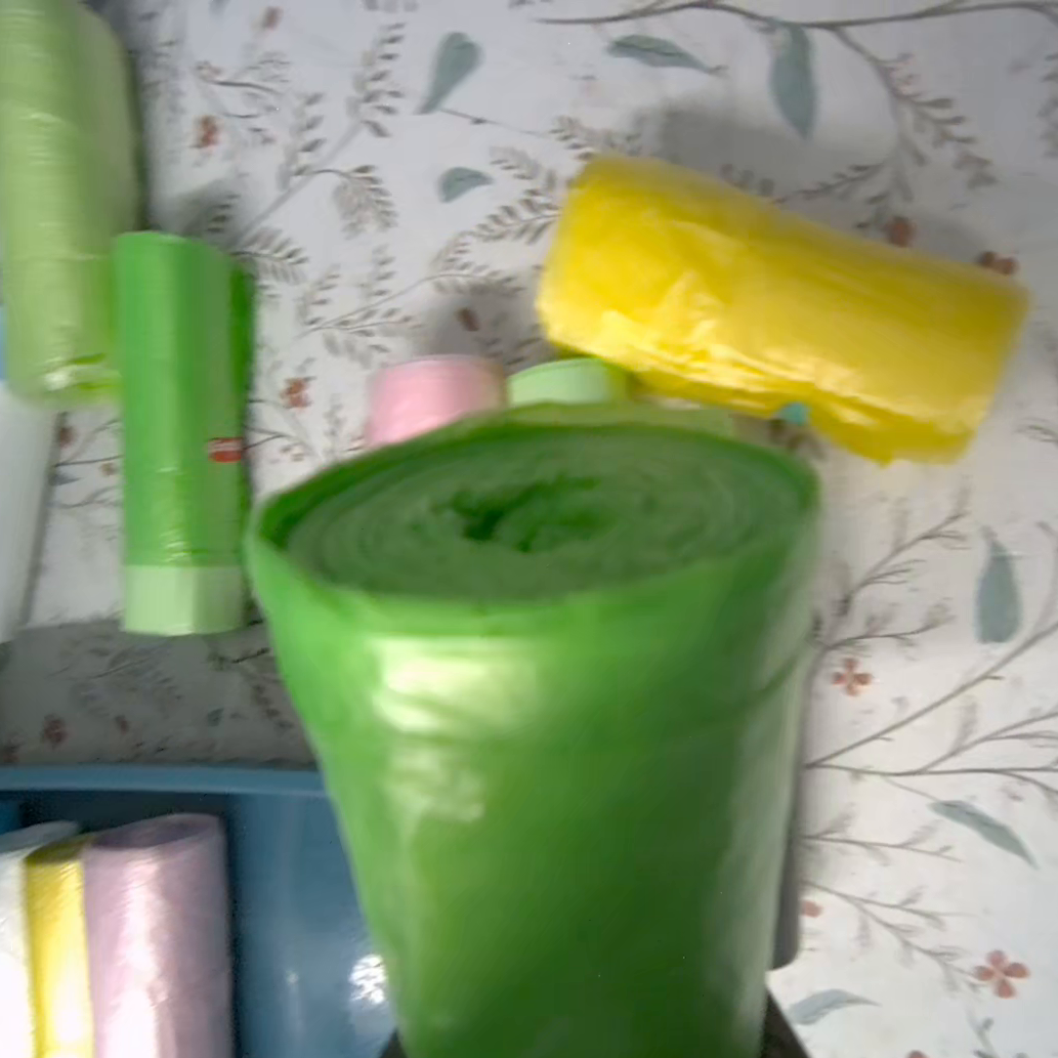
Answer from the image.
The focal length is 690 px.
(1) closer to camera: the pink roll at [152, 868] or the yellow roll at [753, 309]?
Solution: The yellow roll
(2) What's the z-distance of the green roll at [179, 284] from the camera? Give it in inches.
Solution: 10.4 inches
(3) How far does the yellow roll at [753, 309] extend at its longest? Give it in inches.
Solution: 5.1 inches
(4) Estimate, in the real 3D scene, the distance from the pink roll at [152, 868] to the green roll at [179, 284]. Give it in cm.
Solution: 21.5 centimetres
